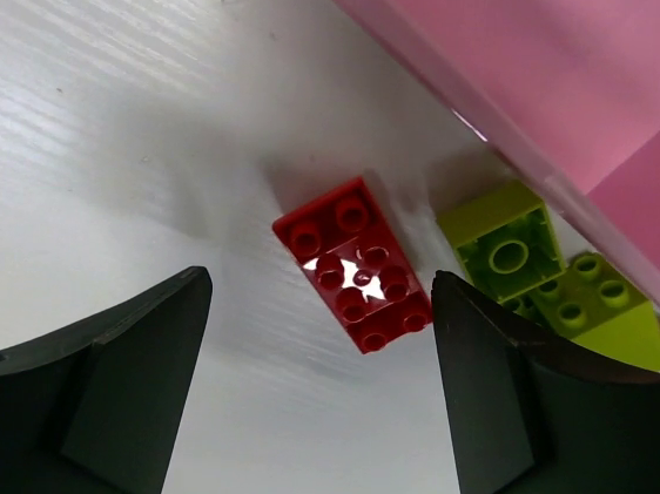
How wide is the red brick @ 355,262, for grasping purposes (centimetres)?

3.1 centimetres wide.

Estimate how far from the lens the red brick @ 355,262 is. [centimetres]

It's about 14.8 centimetres away.

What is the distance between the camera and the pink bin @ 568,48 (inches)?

I'd say 5.5 inches.

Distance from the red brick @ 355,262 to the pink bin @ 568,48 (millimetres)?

~94 millimetres

